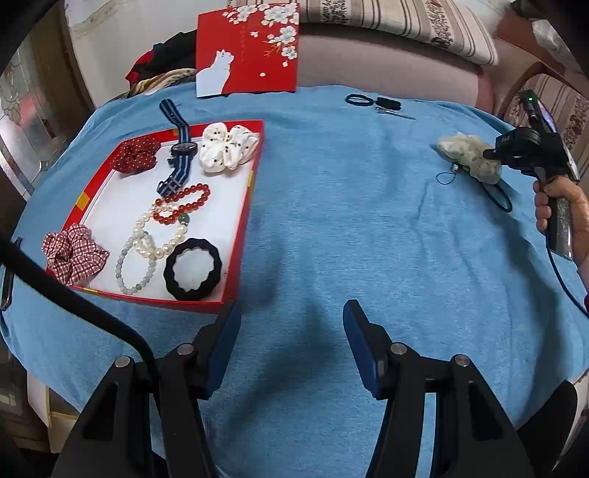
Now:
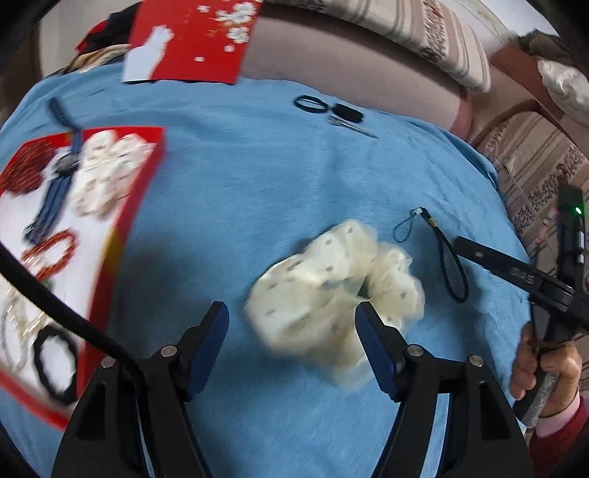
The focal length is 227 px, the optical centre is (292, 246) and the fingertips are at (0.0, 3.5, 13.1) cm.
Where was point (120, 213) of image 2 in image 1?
[251, 168]
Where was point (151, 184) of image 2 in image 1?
[261, 156]
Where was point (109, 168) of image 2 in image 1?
[239, 139]
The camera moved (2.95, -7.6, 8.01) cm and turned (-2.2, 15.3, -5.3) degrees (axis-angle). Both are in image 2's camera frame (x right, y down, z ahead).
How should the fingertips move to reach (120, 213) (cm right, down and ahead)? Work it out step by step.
In image 1: (251, 168)
Lens distortion: too large to triangulate
Depth ≈ 12.1 cm
Right of the camera ≈ -11.8 cm
Down from the camera ≈ -2.2 cm
From the fingertips = (right, down, depth) - fingertips = (-11.8, -2.2, 12.1) - (0.0, 3.5, 13.1) = (-11.8, -5.7, -1.0) cm
Between the fingers? no
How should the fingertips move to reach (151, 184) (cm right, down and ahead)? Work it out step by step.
In image 1: (261, 156)
Lens distortion: too large to triangulate
Depth ≈ 17.0 cm
Right of the camera ≈ -12.8 cm
Down from the camera ≈ -5.6 cm
From the fingertips = (right, down, depth) - fingertips = (-12.8, -5.6, 17.0) - (0.0, 3.5, 13.1) = (-12.8, -9.1, 3.9) cm
Between the fingers? no
